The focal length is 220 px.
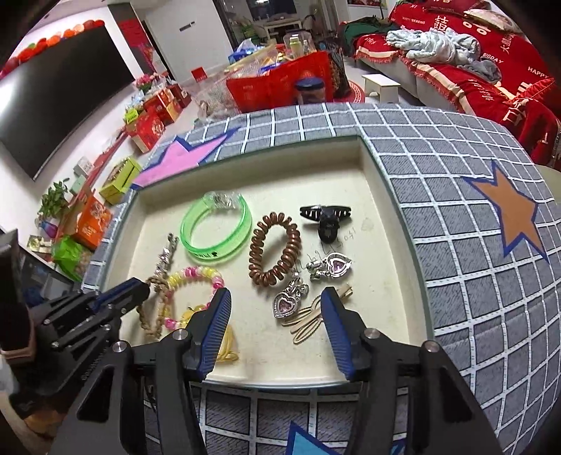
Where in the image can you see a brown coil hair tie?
[274,249]

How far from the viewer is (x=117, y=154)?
1484 millimetres

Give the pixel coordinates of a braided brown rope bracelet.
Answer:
(154,315)

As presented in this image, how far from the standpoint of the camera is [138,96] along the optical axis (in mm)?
1822

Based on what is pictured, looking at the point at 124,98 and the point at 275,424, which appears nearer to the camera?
the point at 275,424

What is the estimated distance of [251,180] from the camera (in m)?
0.23

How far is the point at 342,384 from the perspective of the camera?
0.09 meters

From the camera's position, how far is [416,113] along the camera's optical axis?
0.24 m

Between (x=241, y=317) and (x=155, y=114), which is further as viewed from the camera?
(x=155, y=114)

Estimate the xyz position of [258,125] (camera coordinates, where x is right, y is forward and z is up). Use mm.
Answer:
(-26, 314, 184)

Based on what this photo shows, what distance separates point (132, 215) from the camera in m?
0.24

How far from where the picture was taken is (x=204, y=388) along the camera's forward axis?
0.443 ft

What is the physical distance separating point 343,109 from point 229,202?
237 millimetres

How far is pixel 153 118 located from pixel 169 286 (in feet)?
7.69

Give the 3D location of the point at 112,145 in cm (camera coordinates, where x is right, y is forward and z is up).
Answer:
(-152.0, 145.7, 88.0)

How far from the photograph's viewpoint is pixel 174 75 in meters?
3.13

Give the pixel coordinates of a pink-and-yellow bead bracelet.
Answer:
[196, 273]

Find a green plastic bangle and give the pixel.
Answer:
(217, 228)

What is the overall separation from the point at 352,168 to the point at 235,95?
577 mm

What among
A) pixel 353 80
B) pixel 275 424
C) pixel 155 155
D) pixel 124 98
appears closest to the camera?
pixel 275 424

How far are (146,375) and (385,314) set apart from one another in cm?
14.8

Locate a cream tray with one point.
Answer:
(379,196)
